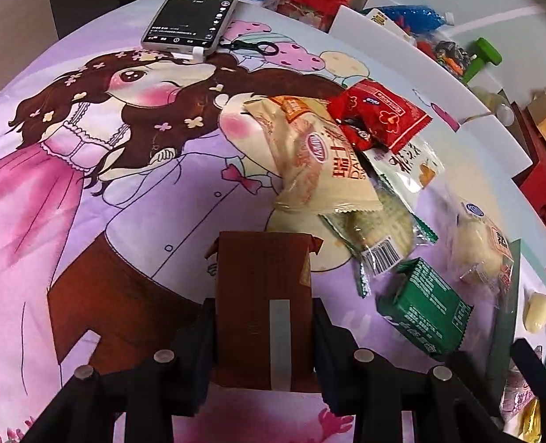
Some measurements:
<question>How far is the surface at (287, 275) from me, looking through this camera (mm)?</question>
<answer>109mm</answer>
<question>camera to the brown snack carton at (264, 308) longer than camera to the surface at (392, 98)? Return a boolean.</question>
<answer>False</answer>
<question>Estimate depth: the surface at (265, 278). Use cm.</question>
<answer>10.8cm</answer>
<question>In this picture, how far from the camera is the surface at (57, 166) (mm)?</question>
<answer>145mm</answer>
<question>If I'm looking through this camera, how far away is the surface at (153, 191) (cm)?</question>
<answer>15.7cm</answer>
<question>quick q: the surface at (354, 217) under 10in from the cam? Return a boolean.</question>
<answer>True</answer>
